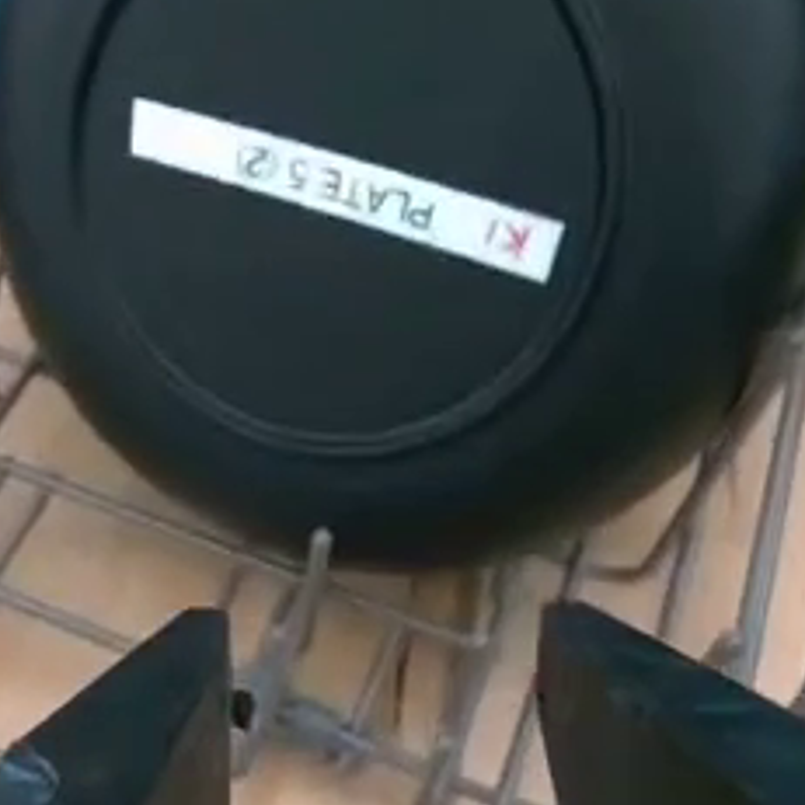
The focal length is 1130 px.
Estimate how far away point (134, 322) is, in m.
0.264
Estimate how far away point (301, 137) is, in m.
0.237
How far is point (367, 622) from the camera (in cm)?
31.1
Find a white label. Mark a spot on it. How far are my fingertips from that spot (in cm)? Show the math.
Where the fingertips would meet: pixel (386, 665), depth ≈ 11.0 cm
White label: pixel (214, 148), depth ≈ 24.4 cm
Ahead = object depth − fingertip depth = 24.4 − 11.0 = 13.4 cm
Right of the fingertips ≈ -2.5 cm
Down from the fingertips ≈ -8.8 cm
Straight-line distance = √(ahead² + right² + down²) = √(13.4² + (-2.5)² + (-8.8)²) = 16.2 cm
